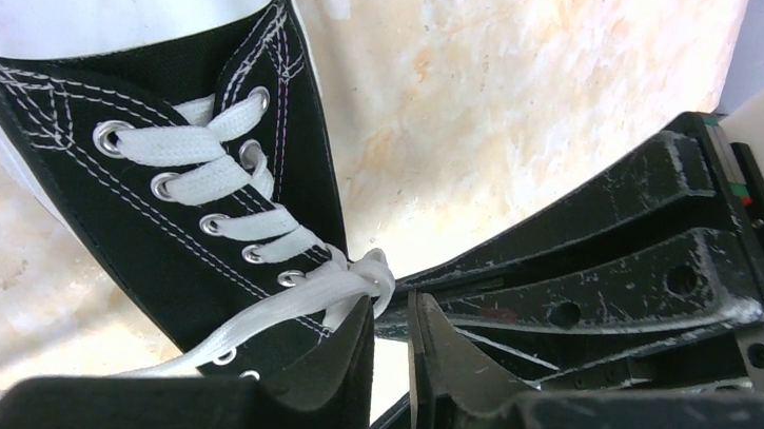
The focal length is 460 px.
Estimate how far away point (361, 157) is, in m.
0.21
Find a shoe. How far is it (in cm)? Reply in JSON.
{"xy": [138, 98], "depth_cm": 10.3}
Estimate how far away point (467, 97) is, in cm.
24.7
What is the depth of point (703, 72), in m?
0.50
